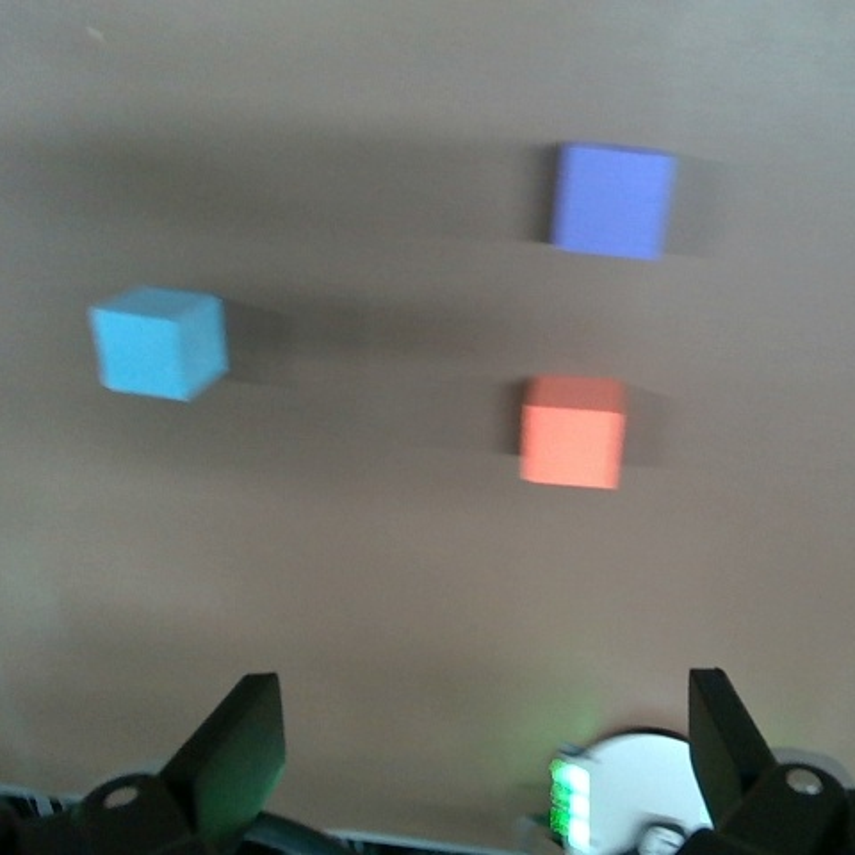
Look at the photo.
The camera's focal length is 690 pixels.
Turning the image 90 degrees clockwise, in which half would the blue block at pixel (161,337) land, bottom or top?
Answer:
top
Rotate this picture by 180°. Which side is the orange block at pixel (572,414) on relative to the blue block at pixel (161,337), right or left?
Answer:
left
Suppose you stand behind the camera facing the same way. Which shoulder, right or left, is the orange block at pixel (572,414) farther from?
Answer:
left
